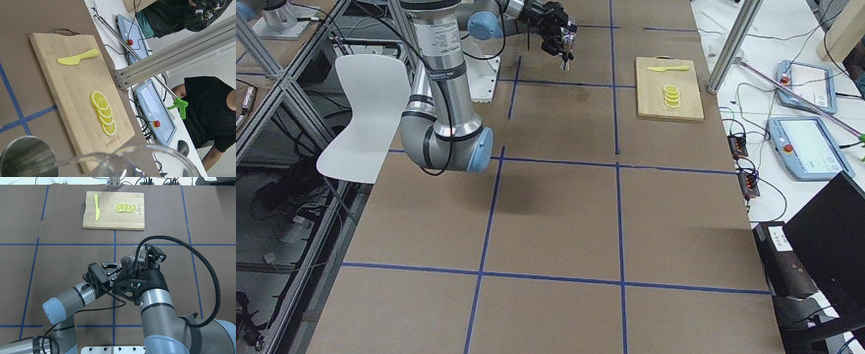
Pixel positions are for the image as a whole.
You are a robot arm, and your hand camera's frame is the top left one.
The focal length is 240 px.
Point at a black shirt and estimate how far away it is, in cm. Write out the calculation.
Position in the image: (217, 112)
Opposite edges: (213, 77), (216, 146)
Apparent size = √((216 - 213)² + (146 - 77)²) = 69 px
Physical size ≈ 49.2 cm
Distance = focal length × physical size / apparent size = 240 × 49.2 / 69 = 171.1 cm
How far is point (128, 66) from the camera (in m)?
0.746
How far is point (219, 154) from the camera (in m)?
1.692
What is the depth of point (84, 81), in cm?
61.4
